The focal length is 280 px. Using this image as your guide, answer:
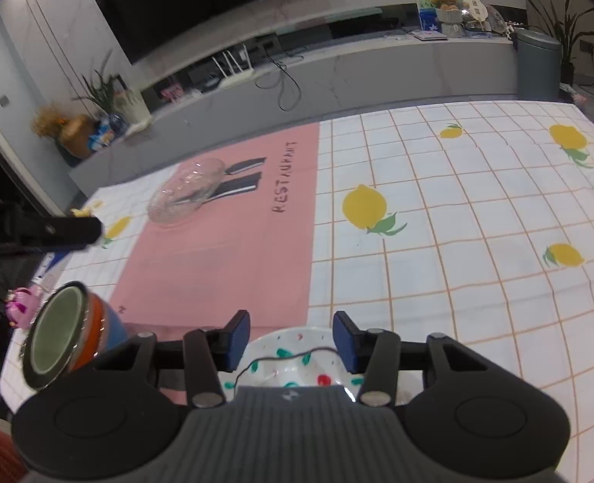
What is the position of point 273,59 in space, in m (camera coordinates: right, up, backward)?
(-0.127, 1.016, -1.367)

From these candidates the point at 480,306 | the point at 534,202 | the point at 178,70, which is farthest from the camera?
the point at 178,70

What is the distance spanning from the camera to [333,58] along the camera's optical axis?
3.821 ft

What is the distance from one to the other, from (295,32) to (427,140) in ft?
4.625

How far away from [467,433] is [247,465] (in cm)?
4.3

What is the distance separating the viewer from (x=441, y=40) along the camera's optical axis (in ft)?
3.331

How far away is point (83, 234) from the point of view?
129 millimetres

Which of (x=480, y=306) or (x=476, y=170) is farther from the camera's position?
(x=476, y=170)

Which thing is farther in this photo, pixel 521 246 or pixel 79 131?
pixel 79 131

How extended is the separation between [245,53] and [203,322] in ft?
5.139

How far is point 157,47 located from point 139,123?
1.771 feet

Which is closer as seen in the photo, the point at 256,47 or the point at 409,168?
the point at 409,168

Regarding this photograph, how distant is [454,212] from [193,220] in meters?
0.334

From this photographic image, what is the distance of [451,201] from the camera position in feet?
0.882

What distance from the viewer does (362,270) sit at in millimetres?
253

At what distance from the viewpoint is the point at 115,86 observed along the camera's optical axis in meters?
1.485

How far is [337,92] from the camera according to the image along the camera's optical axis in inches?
50.97

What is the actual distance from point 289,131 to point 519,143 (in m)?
0.377

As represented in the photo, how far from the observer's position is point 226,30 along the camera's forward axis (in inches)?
49.96

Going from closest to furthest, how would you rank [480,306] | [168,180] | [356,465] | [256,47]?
[356,465] < [480,306] < [168,180] < [256,47]

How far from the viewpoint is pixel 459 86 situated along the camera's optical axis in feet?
3.748

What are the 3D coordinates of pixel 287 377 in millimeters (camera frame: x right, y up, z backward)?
(-7, -100, -195)

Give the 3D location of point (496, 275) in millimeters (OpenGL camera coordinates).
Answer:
(172, -28, -203)
